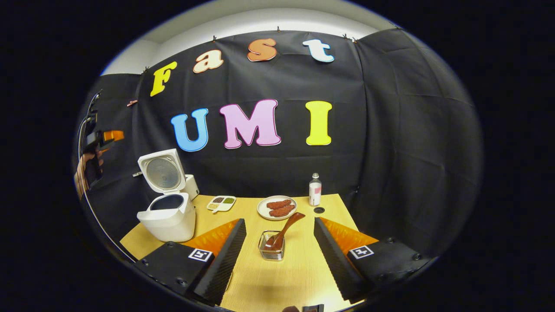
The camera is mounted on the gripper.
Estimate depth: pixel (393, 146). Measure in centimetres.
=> 59.4 centimetres
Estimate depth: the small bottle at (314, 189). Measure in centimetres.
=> 61.6 centimetres
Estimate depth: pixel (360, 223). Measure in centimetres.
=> 80.6 centimetres
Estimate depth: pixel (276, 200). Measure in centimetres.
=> 73.7 centimetres
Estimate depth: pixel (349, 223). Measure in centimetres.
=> 47.6 centimetres
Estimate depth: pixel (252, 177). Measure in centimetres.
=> 89.5 centimetres
